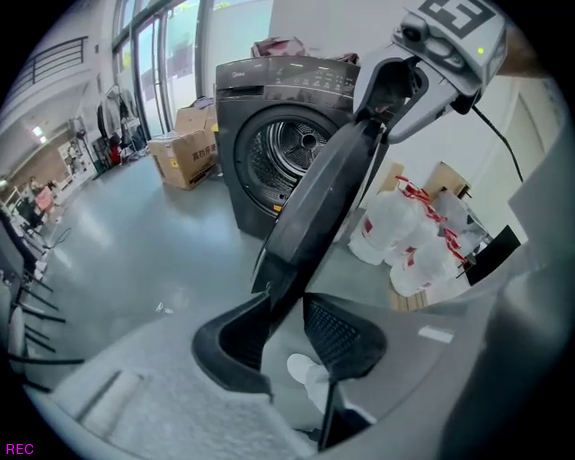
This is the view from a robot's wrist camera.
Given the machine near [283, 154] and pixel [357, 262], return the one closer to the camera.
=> The machine near [283, 154]
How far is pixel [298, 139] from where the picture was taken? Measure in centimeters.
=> About 44.4 centimeters
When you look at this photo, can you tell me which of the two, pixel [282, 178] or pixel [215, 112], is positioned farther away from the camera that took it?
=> Pixel [215, 112]
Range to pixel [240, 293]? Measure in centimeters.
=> About 61.6 centimeters
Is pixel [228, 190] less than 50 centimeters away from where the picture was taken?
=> No
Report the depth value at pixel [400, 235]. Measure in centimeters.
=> About 60.0 centimeters
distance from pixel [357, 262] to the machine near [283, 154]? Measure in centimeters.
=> About 78.3 centimeters
